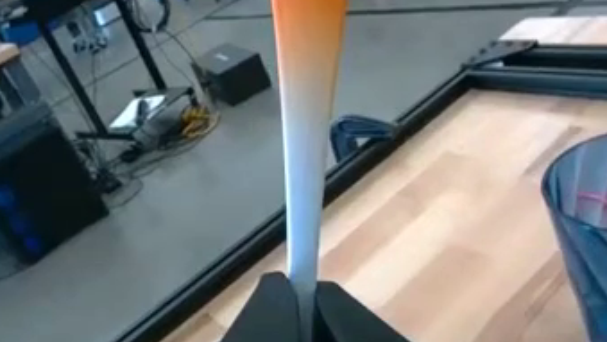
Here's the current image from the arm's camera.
(1) Compared with the tabletop at (468, 237), is the spot at (61, 140) farther from the camera?
a. Yes b. No
Solution: a
(2) Determine whether the spot at (375, 15) is positioned at a distance of less than 7 m from the camera.
a. No b. Yes
Solution: b
(3) whats closer to the camera the spot at (86, 56) or the spot at (521, 169)
a. the spot at (86, 56) b. the spot at (521, 169)
Solution: b
(4) Which is nearest the camera out of the spot at (92, 138) and the spot at (208, 196)?
a. the spot at (92, 138) b. the spot at (208, 196)
Solution: b
(5) Estimate depth: the spot at (188, 301).
a. 0.50 m b. 0.29 m c. 0.87 m
Solution: a
